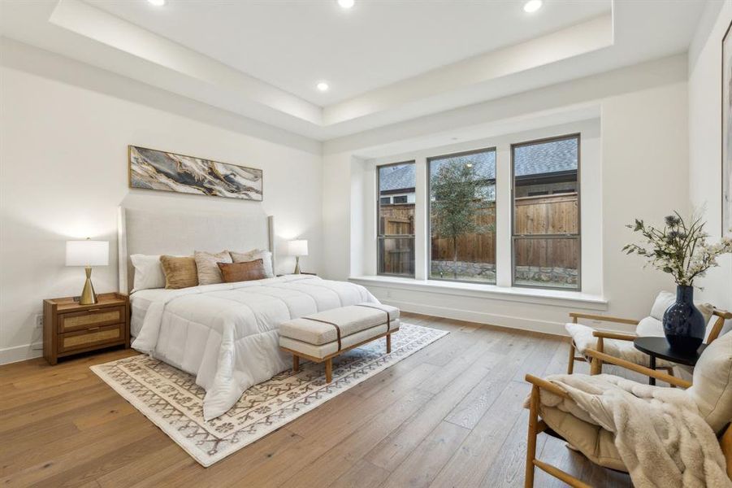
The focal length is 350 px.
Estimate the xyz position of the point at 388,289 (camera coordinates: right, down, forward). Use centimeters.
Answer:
(37, 75, 574)

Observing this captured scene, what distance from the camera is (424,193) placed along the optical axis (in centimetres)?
582

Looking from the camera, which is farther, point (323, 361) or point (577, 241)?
point (577, 241)

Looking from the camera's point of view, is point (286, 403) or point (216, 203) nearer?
point (286, 403)

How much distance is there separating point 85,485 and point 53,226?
2857 mm

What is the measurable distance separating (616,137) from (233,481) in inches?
178

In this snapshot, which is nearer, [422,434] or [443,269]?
[422,434]

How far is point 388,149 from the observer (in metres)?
5.84

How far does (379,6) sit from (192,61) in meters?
2.20

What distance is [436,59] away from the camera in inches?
162

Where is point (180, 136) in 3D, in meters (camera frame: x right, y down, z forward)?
(-2.35, -1.36, 4.45)

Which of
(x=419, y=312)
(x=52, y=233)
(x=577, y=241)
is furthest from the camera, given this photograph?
(x=419, y=312)

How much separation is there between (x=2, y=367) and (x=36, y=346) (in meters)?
0.28

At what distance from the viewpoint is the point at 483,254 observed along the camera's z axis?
5.34 m

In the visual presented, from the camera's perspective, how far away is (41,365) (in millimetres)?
3189

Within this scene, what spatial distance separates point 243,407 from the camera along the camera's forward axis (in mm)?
2404

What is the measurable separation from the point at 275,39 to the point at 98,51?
1.70m

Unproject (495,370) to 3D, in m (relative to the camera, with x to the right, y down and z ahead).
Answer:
(1.15, 1.12, 3.10)

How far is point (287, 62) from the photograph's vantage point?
13.7 feet

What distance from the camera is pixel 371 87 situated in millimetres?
4840

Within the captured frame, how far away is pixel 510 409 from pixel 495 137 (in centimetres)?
390

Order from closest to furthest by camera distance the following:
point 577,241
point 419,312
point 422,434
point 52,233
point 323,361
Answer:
point 422,434, point 323,361, point 52,233, point 577,241, point 419,312

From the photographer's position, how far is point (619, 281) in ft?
12.3
